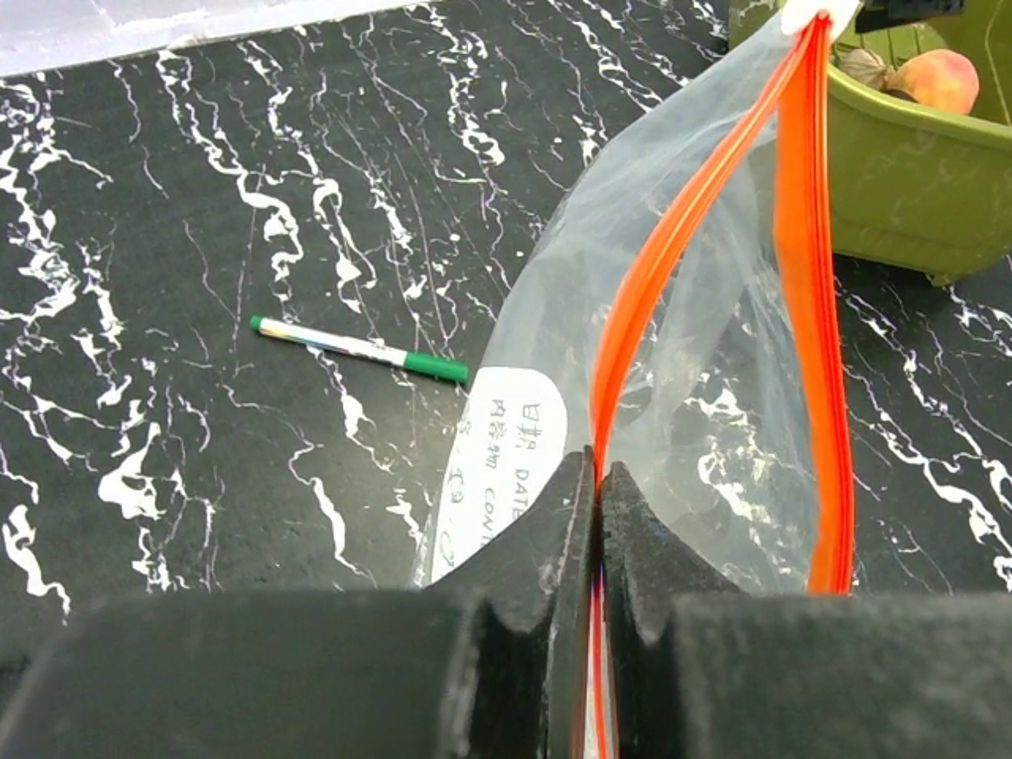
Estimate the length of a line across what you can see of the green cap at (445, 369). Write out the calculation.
True size ~ 4.2 cm
Opposite edges: (404, 359), (469, 375)
Size in pixels = sqrt((469 - 404)**2 + (375 - 359)**2) = 67 px
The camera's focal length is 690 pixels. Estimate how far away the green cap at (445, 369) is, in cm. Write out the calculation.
Depth = focal length * true size / size in pixels = 690 * 4.2 / 67 = 43.3 cm
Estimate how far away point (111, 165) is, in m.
0.465
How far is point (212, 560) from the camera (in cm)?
36.3
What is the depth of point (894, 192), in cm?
45.8
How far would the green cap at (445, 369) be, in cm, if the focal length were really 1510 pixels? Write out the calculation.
Depth = focal length * true size / size in pixels = 1510 * 4.2 / 67 = 94.7 cm
